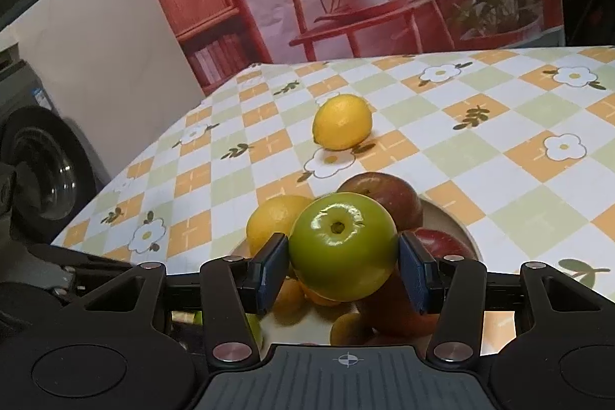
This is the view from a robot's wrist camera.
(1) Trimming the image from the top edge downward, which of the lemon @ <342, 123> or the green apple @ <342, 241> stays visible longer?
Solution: The green apple.
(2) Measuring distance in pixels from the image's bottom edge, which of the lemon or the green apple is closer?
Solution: The green apple.
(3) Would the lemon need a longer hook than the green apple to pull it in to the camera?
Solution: Yes.
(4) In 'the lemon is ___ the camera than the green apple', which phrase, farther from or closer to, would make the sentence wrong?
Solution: Closer to.
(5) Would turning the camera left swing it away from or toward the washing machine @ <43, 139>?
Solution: Toward.
